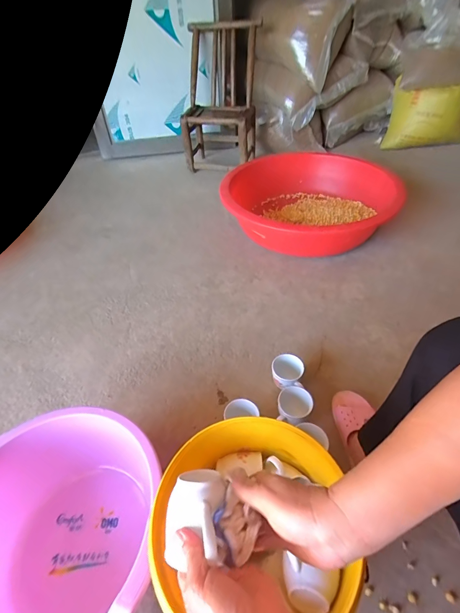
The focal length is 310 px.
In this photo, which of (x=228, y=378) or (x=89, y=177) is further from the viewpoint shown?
(x=89, y=177)

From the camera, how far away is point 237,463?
516 millimetres

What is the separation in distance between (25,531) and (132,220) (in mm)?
1175

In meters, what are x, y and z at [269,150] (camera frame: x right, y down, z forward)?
(0.234, -0.926, 1.861)

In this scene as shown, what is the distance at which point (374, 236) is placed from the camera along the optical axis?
43.86 inches

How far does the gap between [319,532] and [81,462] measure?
582 millimetres

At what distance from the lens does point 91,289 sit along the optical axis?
3.636 ft

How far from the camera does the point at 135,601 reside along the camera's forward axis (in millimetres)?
406

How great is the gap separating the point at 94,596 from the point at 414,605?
1.759 ft

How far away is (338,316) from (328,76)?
3.995 ft

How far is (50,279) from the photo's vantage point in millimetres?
1154

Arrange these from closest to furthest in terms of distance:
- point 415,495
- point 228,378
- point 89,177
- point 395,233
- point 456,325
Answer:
point 415,495 → point 456,325 → point 228,378 → point 395,233 → point 89,177

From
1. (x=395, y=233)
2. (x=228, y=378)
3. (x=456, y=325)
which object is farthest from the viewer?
(x=395, y=233)

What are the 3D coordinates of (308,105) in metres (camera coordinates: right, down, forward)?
(0.385, -0.987, 1.543)

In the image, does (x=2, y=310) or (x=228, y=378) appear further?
(x=2, y=310)

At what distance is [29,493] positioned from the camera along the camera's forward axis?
0.622 m

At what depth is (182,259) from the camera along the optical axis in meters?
1.202

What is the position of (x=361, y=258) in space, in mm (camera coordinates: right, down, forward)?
(478, -174, 1141)

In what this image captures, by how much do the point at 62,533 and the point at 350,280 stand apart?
1.077m

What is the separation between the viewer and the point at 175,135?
70.59 inches

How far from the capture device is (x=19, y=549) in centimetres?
57.1

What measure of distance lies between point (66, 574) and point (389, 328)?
94.5 centimetres
